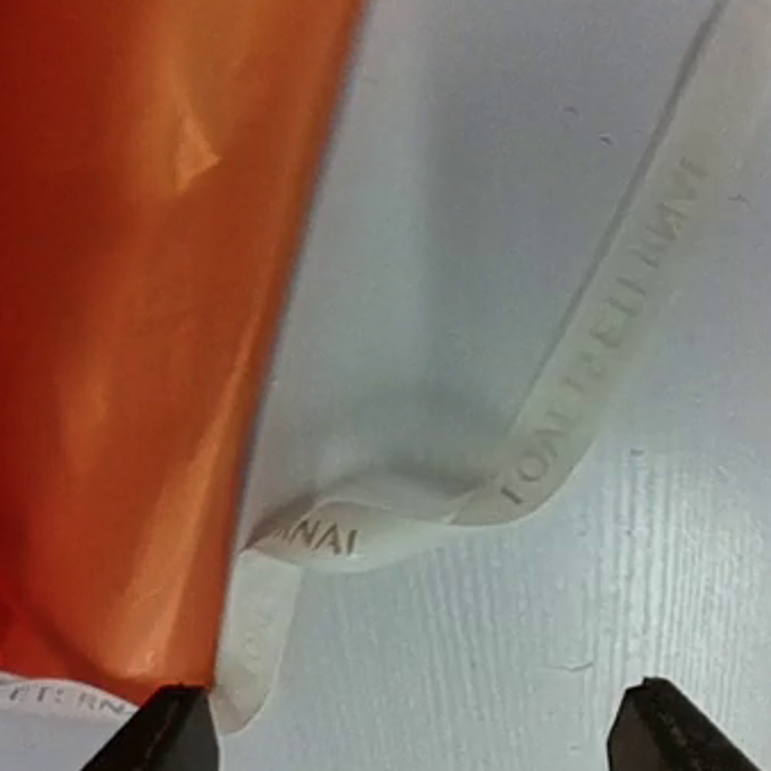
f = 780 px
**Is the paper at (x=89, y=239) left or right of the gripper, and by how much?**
left by 4.0 in

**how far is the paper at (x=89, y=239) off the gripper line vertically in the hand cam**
up by 0.5 in

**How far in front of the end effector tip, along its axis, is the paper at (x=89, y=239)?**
about 6.1 in

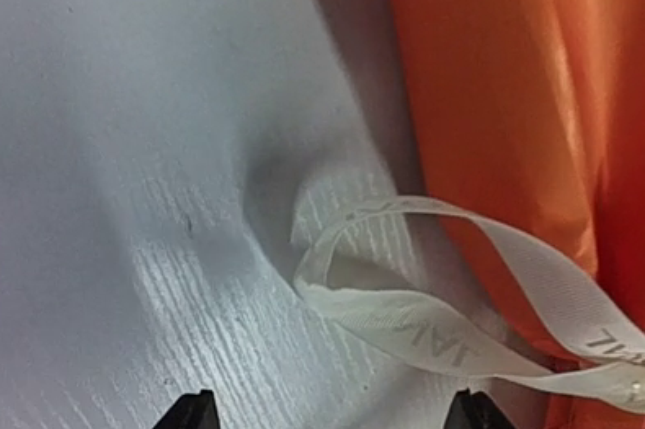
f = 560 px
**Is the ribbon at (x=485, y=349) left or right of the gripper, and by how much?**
right by 1.6 in

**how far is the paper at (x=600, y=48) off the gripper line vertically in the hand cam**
up by 2.2 in

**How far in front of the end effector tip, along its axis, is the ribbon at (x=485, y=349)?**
about 1.8 in

